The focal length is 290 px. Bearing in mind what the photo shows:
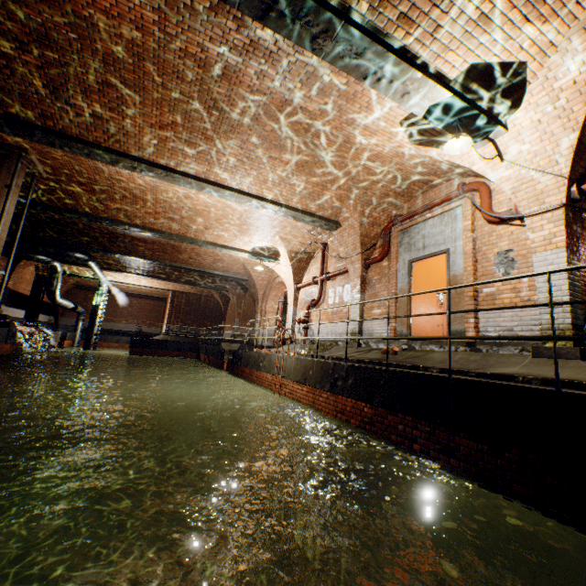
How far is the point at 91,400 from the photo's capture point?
22891mm

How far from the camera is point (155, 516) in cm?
900

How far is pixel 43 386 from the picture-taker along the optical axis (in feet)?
65.6

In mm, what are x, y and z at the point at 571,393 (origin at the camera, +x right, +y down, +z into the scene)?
(2791, 1004, 2934)

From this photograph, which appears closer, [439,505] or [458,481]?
[458,481]

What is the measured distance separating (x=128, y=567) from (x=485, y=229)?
11517mm

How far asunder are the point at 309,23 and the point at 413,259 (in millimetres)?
5770

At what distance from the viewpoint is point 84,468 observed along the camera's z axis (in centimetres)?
1212

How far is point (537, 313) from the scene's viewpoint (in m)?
5.27

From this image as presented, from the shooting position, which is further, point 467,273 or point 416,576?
point 467,273

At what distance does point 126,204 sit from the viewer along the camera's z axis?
10.4 metres

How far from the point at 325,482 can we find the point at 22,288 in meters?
23.5

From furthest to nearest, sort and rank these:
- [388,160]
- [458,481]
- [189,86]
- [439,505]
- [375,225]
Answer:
[375,225], [388,160], [189,86], [439,505], [458,481]

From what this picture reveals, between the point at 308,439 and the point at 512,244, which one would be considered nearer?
the point at 512,244

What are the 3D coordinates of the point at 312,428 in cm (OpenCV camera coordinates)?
(48, 331, 714)

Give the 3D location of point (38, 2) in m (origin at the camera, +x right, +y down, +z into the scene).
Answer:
(-3.68, -4.21, 4.24)

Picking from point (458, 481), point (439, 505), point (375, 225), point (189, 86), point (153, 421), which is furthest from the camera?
point (153, 421)

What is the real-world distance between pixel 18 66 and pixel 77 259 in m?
13.5

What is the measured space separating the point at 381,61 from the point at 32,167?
956cm

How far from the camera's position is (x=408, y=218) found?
27.4 ft

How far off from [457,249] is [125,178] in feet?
30.5

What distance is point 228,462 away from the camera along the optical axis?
38.7 feet

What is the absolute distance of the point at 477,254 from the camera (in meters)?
6.47
